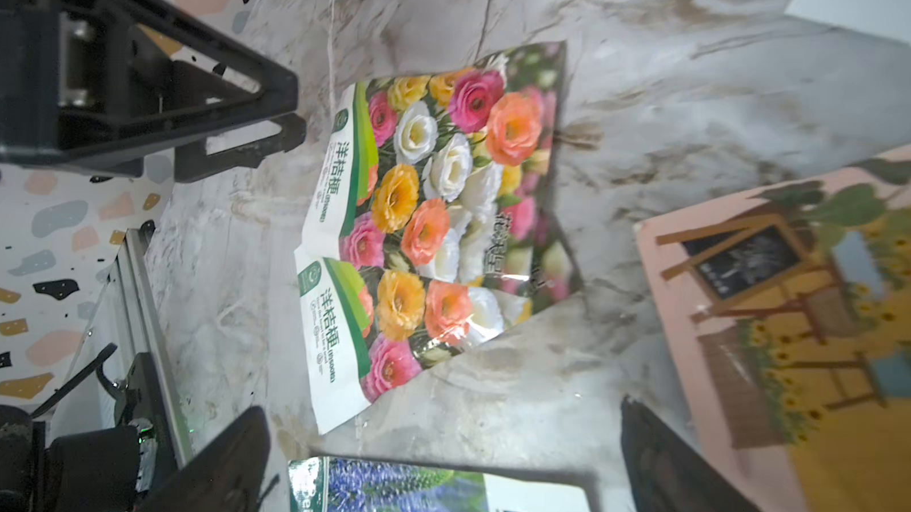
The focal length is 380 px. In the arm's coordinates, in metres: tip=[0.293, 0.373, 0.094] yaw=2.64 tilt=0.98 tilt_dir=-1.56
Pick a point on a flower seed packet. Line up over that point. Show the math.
Flower seed packet: pixel (360, 505)
Spot straight below the gripper: (560, 400)
Offset right in the image ≈ -0.111 m
Offset up in the image ≈ -0.053 m
Image right, in the arm's axes = (cos(yaw), sin(yaw)) = (cos(2.64), sin(2.64)) = (-0.877, 0.481)
Image up, in the arm's axes = (-sin(yaw), cos(yaw)) = (-0.481, -0.877)
Move = offset right * image right + offset up * image up = -0.111 * (-0.877, 0.481) + (-0.053) * (-0.481, -0.877) = (0.123, -0.007) m
Target = tip + move = (0.293, 0.373) + (0.123, -0.007) = (0.416, 0.366) m
Length of the move = sqrt(0.123^2 + (-0.007)^2) = 0.123 m
Lined up already (within 0.02 m)? 0.123 >= 0.02, so no
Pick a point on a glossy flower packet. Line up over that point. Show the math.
Glossy flower packet: pixel (387, 322)
Spot straight below the gripper: (560, 400)
Offset right in the image ≈ -0.095 m
Offset up in the image ≈ 0.031 m
Image right, in the arm's axes = (cos(yaw), sin(yaw)) = (cos(2.64), sin(2.64)) = (-0.877, 0.481)
Image up, in the arm's axes = (-sin(yaw), cos(yaw)) = (-0.481, -0.877)
Move = offset right * image right + offset up * image up = -0.095 * (-0.877, 0.481) + 0.031 * (-0.481, -0.877) = (0.068, -0.073) m
Target = tip + move = (0.293, 0.373) + (0.068, -0.073) = (0.361, 0.300) m
Length of the move = sqrt(0.068^2 + (-0.073)^2) = 0.100 m
Lined up already (within 0.02 m)? 0.100 >= 0.02, so no
